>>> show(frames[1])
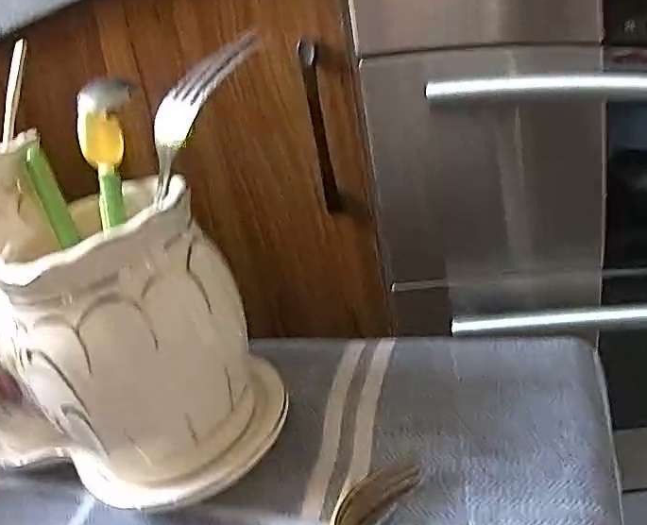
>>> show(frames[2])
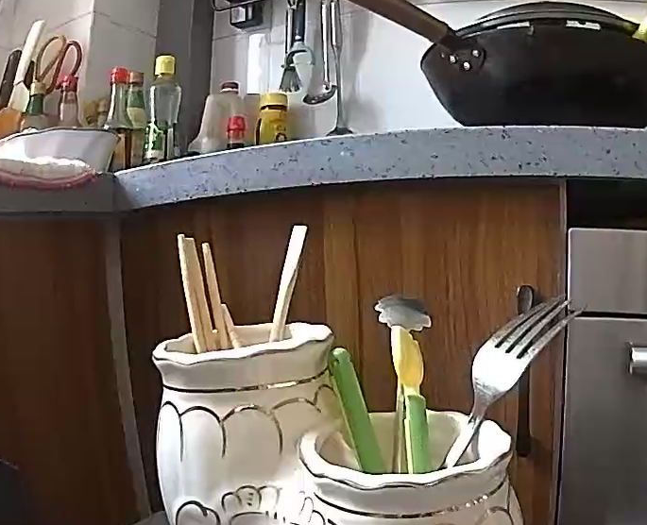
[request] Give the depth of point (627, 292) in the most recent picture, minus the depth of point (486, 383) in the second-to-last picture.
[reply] 19.7 cm
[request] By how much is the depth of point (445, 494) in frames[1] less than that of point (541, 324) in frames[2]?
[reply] 3.1 cm
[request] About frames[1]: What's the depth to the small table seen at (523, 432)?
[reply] approx. 22.0 cm
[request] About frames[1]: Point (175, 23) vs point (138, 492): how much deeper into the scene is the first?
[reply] approx. 26.2 cm
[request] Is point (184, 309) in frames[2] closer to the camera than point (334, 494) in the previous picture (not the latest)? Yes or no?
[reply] no
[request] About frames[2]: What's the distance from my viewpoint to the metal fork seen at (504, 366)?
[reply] approx. 22.2 cm
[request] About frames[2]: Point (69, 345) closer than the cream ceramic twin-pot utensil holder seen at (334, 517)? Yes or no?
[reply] no
